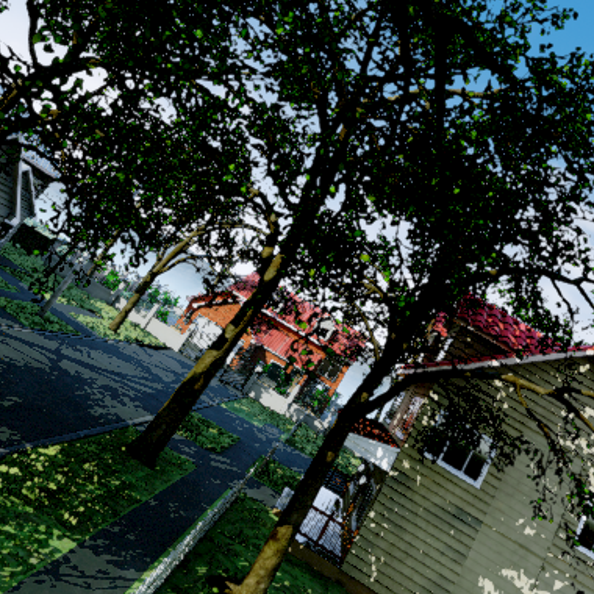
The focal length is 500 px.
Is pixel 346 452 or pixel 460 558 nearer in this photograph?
pixel 460 558

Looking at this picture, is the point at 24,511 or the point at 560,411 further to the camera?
the point at 560,411

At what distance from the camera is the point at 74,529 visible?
11.2 m

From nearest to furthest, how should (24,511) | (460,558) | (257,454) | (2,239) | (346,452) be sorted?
(24,511)
(460,558)
(257,454)
(2,239)
(346,452)

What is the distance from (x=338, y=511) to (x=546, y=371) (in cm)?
1002

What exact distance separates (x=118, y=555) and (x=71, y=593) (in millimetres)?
1699

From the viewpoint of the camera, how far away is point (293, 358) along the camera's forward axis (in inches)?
350

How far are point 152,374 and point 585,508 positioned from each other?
2295 centimetres

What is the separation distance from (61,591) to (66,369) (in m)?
13.0

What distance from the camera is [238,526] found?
15.3 metres

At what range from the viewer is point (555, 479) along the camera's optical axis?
48.4 feet

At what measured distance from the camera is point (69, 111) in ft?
25.5

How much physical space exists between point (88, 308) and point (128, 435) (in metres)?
20.8

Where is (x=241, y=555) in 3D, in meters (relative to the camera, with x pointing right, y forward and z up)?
(-1.18, 13.72, -6.23)

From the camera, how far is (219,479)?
727 inches

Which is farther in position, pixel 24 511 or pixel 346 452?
pixel 346 452

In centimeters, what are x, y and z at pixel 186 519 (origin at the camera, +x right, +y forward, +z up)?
(-258, 1417, -548)

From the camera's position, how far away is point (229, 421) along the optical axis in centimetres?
2800

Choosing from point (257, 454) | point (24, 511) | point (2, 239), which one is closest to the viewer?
point (24, 511)

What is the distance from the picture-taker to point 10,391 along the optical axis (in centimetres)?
1621

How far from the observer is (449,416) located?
13.0 metres

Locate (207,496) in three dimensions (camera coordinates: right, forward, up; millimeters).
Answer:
(-2440, 16413, -5737)

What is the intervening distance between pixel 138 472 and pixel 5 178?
15.5m
